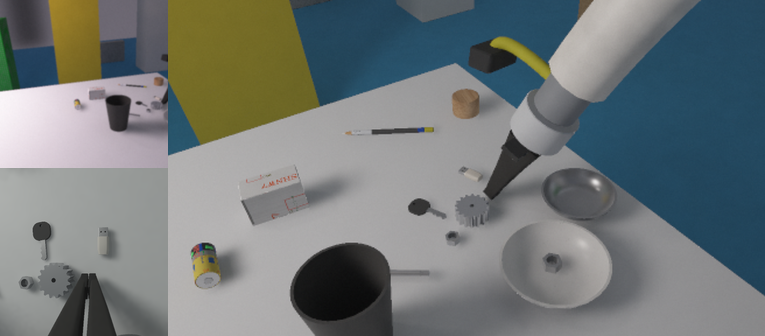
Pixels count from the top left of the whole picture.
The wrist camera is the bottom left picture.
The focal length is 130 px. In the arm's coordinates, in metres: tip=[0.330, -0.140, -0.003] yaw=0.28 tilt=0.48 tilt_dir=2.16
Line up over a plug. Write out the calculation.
Plug: at (103, 241)
Going straight down, the gripper lands at: (90, 278)
Gap right in the picture ~ 0.020 m
Gap up in the picture ~ 0.045 m
Picture right, in the arm's axes = (cos(yaw), sin(yaw)) = (cos(0.28), sin(0.28)) = (0.961, 0.276)
Picture up, in the arm's axes = (-sin(yaw), cos(yaw)) = (-0.276, 0.961)
Move = gap right * picture right + gap up * picture up = 0.020 * (0.961, 0.276) + 0.045 * (-0.276, 0.961) = (0.007, 0.049) m
New position = tip + move = (0.330, -0.140) + (0.007, 0.049) = (0.337, -0.091) m
Distance to move = sqrt(0.007**2 + 0.049**2) = 0.049 m
Already lined up (within 0.02 m)? 0.049 >= 0.02, so no
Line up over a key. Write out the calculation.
Key: at (42, 236)
Going straight down, the gripper lands at: (90, 278)
Gap right in the picture ~ -0.066 m
Gap up in the picture ~ 0.059 m
Picture right, in the arm's axes = (cos(yaw), sin(yaw)) = (cos(0.28), sin(0.28)) = (0.961, 0.276)
Picture up, in the arm's axes = (-sin(yaw), cos(yaw)) = (-0.276, 0.961)
Move = gap right * picture right + gap up * picture up = -0.066 * (0.961, 0.276) + 0.059 * (-0.276, 0.961) = (-0.080, 0.038) m
New position = tip + move = (0.330, -0.140) + (-0.080, 0.038) = (0.250, -0.102) m
Distance to move = sqrt((-0.080)**2 + 0.038**2) = 0.089 m
Already lined up (within 0.02 m)? 0.089 >= 0.02, so no
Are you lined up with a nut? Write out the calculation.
Nut: at (23, 282)
Going straight down, the gripper lands at: (90, 278)
Gap right in the picture ~ -0.095 m
Gap up in the picture ~ -0.005 m
Picture right, in the arm's axes = (cos(yaw), sin(yaw)) = (cos(0.28), sin(0.28)) = (0.961, 0.276)
Picture up, in the arm's axes = (-sin(yaw), cos(yaw)) = (-0.276, 0.961)
Move = gap right * picture right + gap up * picture up = -0.095 * (0.961, 0.276) + (-0.005) * (-0.276, 0.961) = (-0.090, -0.031) m
New position = tip + move = (0.330, -0.140) + (-0.090, -0.031) = (0.240, -0.171) m
Distance to move = sqrt((-0.090)**2 + (-0.031)**2) = 0.095 m
Lined up (within 0.02 m)? 0.095 >= 0.02, so no
